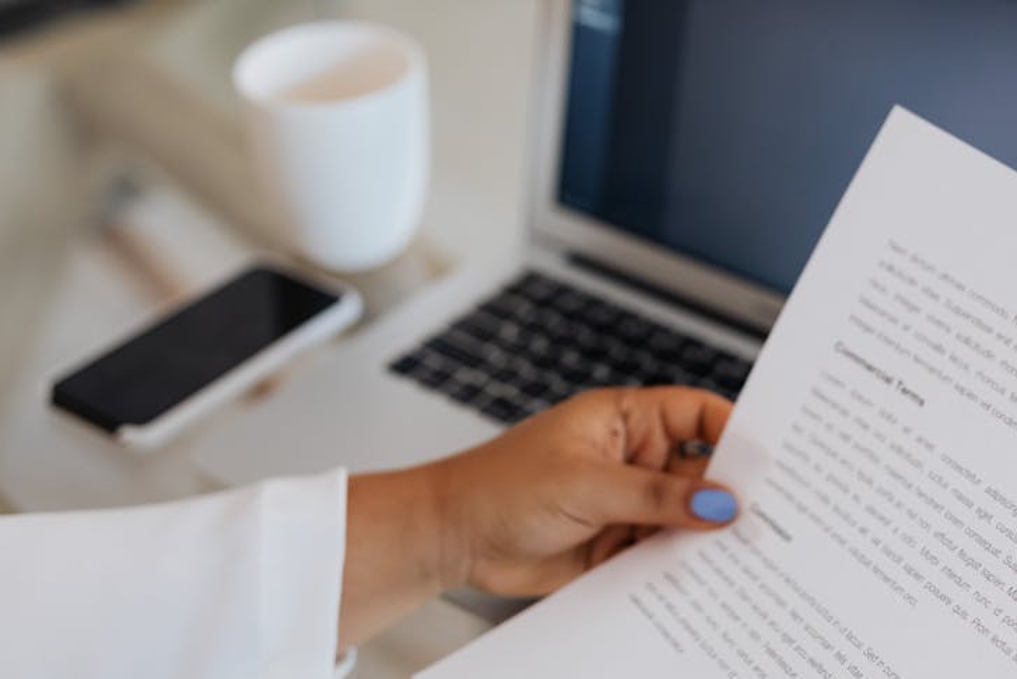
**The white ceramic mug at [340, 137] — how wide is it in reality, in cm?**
Looks like 7.5 cm.

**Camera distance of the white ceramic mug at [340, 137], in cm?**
Estimated at 90.6 cm.

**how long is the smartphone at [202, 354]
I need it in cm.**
It's 12.8 cm long.

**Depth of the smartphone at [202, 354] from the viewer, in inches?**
35.6 in.

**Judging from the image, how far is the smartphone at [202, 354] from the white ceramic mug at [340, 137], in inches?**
Around 4.2 in.

